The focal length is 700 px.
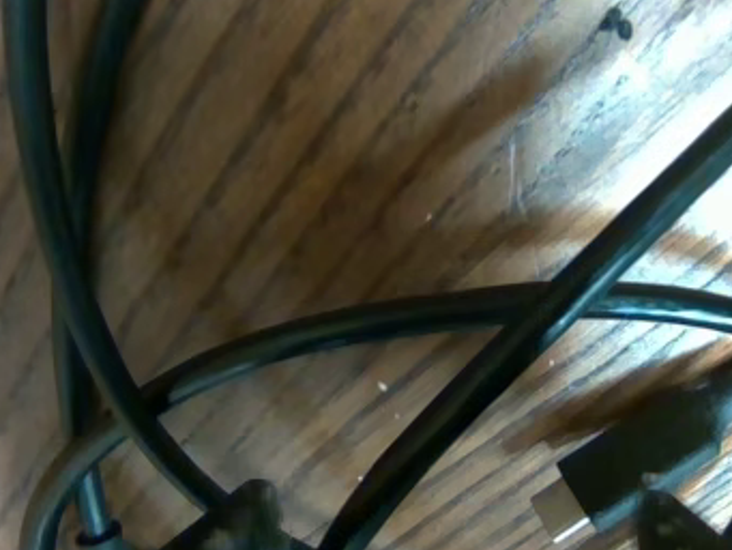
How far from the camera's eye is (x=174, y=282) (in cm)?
10.3

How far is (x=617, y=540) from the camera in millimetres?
125

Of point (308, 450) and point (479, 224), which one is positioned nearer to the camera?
point (479, 224)

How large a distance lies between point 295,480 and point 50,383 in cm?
4.1

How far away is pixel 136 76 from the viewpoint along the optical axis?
0.294 feet

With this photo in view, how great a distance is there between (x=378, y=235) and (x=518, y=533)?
65 millimetres

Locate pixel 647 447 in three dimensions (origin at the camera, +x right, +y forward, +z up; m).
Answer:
(0.043, 0.101, -0.026)

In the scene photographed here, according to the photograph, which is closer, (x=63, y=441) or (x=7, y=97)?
(x=7, y=97)

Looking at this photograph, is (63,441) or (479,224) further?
(63,441)

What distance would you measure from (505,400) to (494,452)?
0.036ft

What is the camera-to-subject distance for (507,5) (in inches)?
3.24

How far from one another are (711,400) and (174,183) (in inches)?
3.29

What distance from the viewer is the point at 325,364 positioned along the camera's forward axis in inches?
4.29

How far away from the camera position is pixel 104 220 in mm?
99

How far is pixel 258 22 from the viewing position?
8.5 cm

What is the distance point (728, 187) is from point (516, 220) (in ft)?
0.098

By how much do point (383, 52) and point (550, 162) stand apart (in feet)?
0.085

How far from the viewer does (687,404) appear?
10.1 cm

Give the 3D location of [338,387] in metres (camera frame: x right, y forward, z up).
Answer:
(-0.004, 0.111, -0.018)

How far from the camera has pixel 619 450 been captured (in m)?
0.103

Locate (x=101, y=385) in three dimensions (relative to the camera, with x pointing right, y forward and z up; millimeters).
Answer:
(-36, 102, -15)
